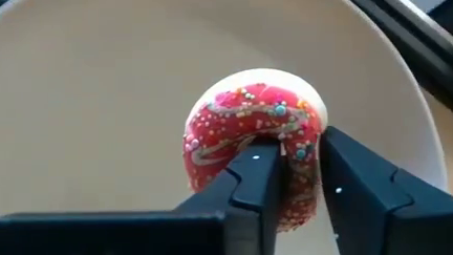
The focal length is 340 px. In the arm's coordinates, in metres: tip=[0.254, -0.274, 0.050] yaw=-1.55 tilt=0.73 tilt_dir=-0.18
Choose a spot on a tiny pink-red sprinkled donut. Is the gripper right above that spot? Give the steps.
Tiny pink-red sprinkled donut: at (257, 137)
Spot straight below the gripper: (304, 138)
Gap right in the picture: about -0.016 m
Gap up in the picture: about -0.003 m
Picture right, in the arm's axes = (cos(yaw), sin(yaw)) = (cos(-1.55), sin(-1.55)) = (0.021, -1.000)
Picture up, in the arm's axes = (-sin(yaw), cos(yaw)) = (1.000, 0.021)
Move = gap right * picture right + gap up * picture up = -0.016 * (0.021, -1.000) + (-0.003) * (1.000, 0.021) = (-0.003, 0.016) m
Target = tip + move = (0.254, -0.274) + (-0.003, 0.016) = (0.251, -0.258) m
Length of the move = sqrt((-0.003)^2 + 0.016^2) = 0.016 m
Lined up (within 0.02 m)? 0.016 < 0.02, so yes
